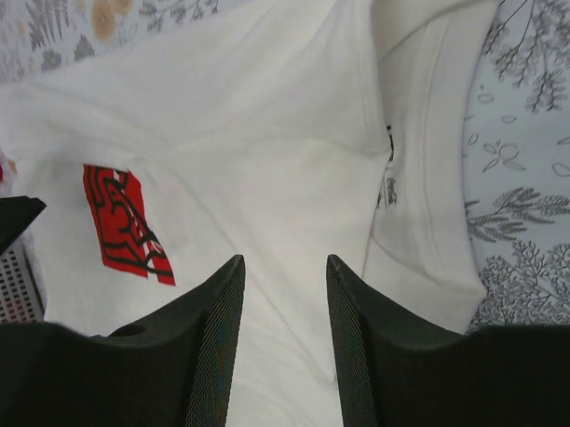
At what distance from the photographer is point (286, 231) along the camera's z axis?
274 mm

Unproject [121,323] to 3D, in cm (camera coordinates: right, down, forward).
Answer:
(-21.4, 14.4, 47.5)

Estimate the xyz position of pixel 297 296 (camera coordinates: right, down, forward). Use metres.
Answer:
(0.010, 0.064, 0.283)

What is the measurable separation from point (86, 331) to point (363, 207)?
51.4 centimetres

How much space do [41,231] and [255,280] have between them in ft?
1.467

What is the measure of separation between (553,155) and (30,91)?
57.1 cm

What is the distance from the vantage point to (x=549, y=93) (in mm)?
165

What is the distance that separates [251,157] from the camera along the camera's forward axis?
274 millimetres

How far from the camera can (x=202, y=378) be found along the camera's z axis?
0.078 meters

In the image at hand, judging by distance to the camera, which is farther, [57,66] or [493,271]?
[57,66]

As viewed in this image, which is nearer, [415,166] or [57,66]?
[415,166]

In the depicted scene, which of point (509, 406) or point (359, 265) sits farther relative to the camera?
point (359, 265)

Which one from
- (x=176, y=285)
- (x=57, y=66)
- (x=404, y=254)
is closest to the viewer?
(x=404, y=254)

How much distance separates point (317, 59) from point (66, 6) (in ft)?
1.072

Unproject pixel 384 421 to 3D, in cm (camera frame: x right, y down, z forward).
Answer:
(1.8, 3.8, 6.6)

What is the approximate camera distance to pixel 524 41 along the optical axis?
166 millimetres

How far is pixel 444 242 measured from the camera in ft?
0.682

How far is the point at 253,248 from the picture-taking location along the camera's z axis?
0.297m

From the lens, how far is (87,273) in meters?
0.504

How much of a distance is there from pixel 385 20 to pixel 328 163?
8.7 centimetres

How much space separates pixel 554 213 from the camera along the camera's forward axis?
0.174 m

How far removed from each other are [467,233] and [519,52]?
0.303ft

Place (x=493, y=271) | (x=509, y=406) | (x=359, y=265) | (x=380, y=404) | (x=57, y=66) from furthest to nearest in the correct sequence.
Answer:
(x=57, y=66), (x=359, y=265), (x=493, y=271), (x=380, y=404), (x=509, y=406)
